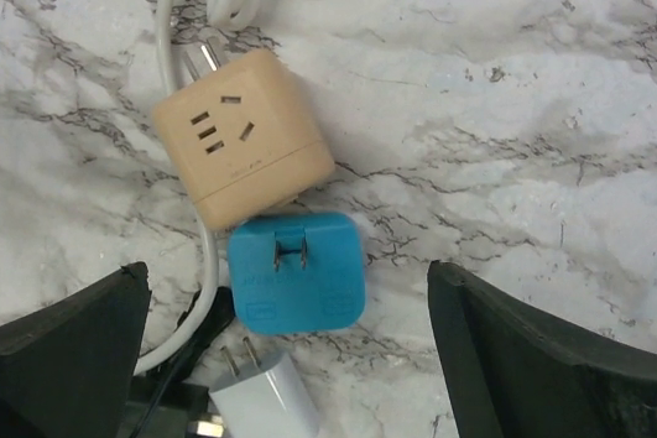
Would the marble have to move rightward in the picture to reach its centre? no
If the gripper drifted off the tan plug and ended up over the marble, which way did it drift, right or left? right
